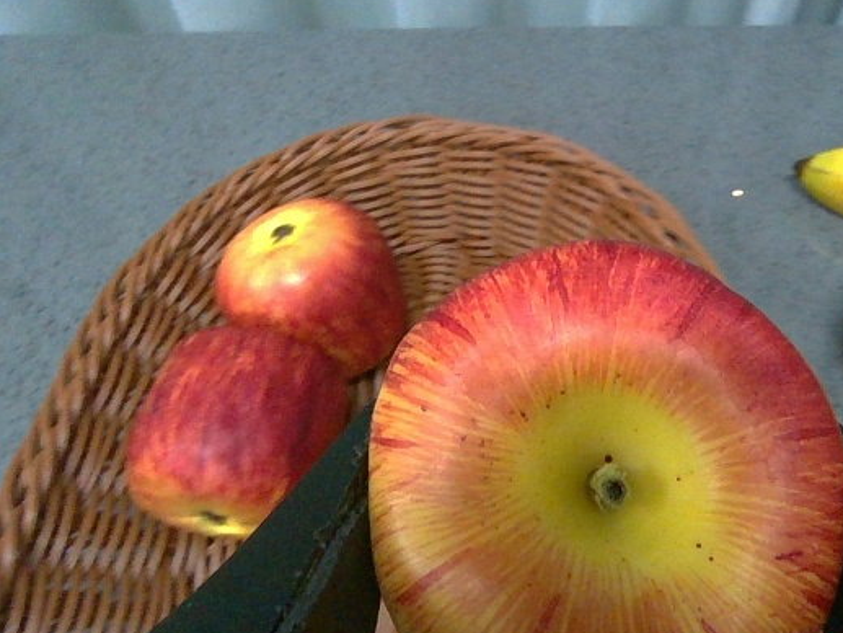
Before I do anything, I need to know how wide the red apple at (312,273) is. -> 7.1 centimetres
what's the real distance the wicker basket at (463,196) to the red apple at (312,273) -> 9.6 centimetres
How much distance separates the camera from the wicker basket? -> 30.7 centimetres
